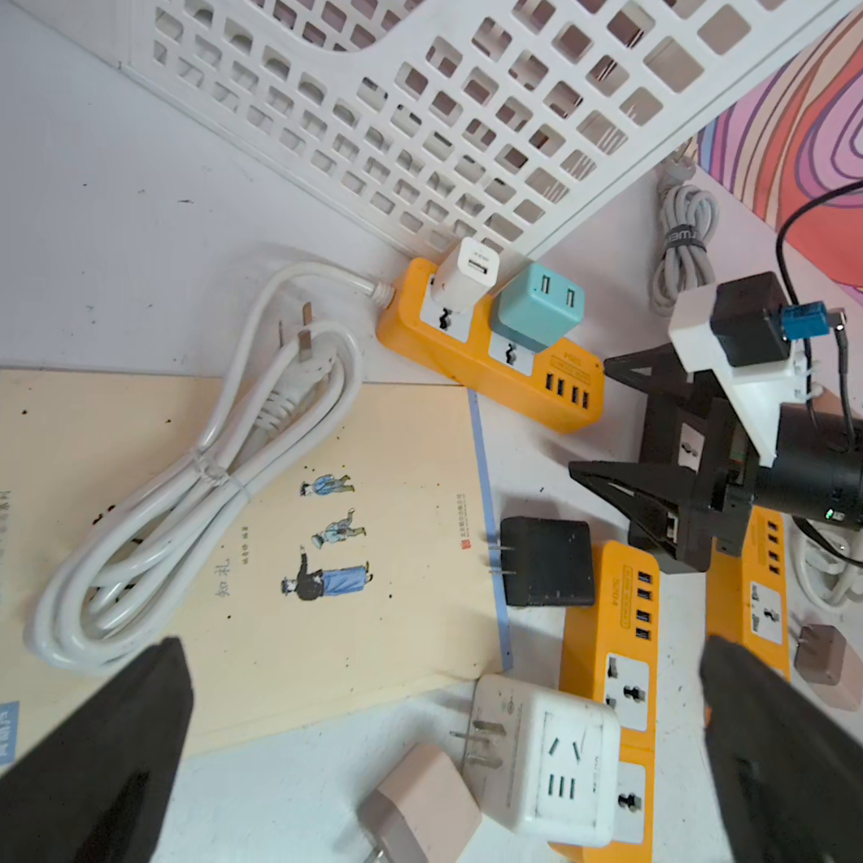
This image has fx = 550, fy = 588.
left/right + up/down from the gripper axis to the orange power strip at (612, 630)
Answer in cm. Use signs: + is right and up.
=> [10.4, -19.1]
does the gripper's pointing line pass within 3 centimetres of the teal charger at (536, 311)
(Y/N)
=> N
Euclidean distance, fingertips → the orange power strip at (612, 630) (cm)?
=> 27.2
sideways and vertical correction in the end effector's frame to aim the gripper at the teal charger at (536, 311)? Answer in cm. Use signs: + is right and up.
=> [5.7, -3.0]
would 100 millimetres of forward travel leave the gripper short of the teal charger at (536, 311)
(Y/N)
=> Y
